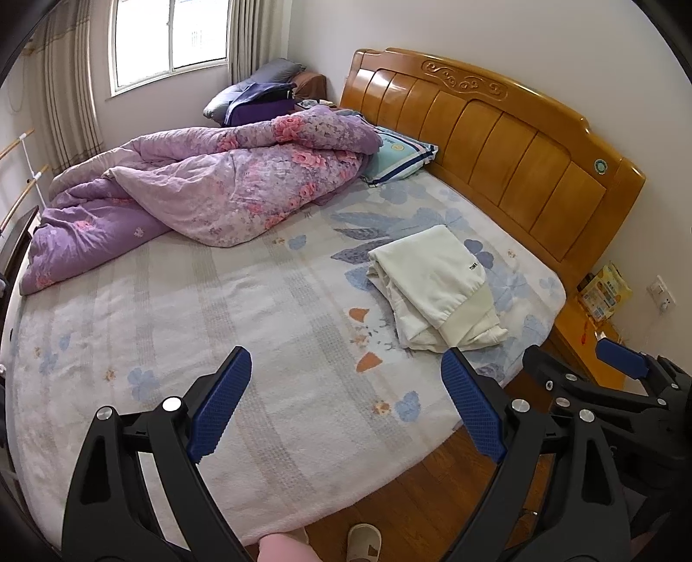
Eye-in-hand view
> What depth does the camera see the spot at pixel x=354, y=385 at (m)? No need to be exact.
Close to 0.53m.
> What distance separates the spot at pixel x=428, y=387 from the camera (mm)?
Depth: 539mm.
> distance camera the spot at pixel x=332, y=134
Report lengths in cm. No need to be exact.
About 85cm from the camera.
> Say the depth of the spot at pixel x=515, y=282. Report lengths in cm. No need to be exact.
Close to 77cm.
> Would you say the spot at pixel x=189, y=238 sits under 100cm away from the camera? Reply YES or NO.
YES
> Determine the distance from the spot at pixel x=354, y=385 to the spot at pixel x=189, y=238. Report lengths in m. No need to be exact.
Looks like 0.69m.
